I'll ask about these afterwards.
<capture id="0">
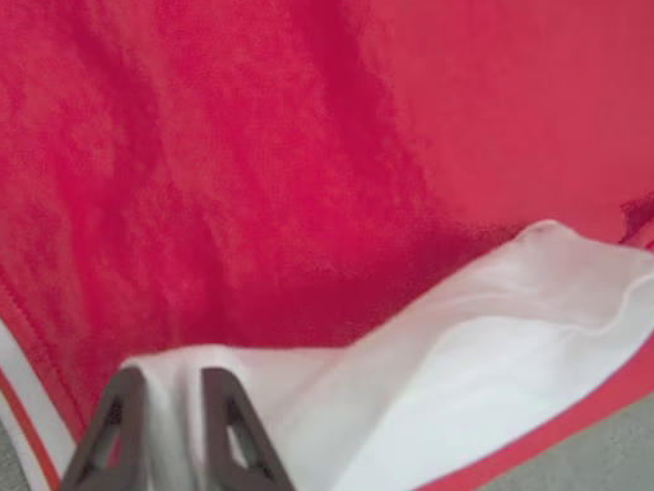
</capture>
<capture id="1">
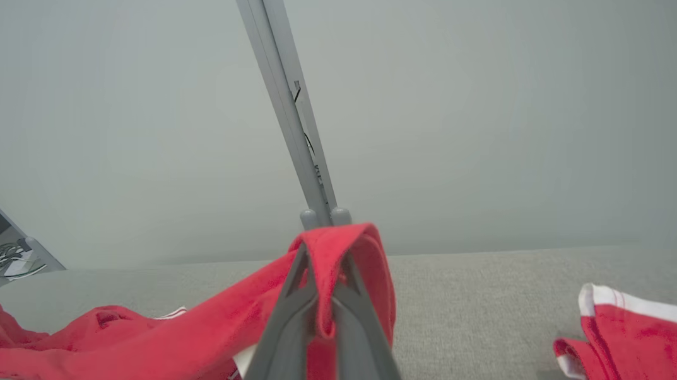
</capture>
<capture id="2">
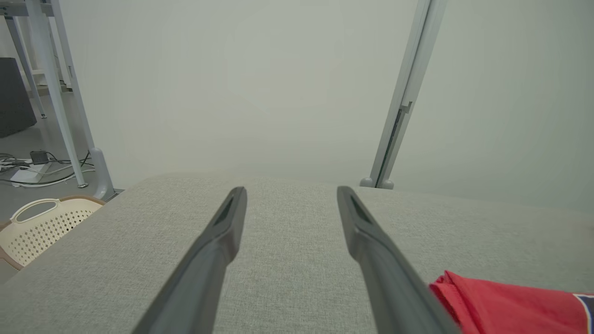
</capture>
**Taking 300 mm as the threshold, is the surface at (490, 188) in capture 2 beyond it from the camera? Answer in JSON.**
{"result": true}

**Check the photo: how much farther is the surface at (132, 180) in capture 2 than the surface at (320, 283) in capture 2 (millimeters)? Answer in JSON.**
{"result_mm": 619}

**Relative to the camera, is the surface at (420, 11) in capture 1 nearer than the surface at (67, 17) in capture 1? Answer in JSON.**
{"result": true}

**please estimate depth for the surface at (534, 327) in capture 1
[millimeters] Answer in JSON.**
{"result_mm": 243}

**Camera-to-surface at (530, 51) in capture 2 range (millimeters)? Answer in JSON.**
{"result_mm": 580}

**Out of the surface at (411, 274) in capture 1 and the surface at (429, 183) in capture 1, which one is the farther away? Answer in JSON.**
{"result": "surface at (429, 183) in capture 1"}

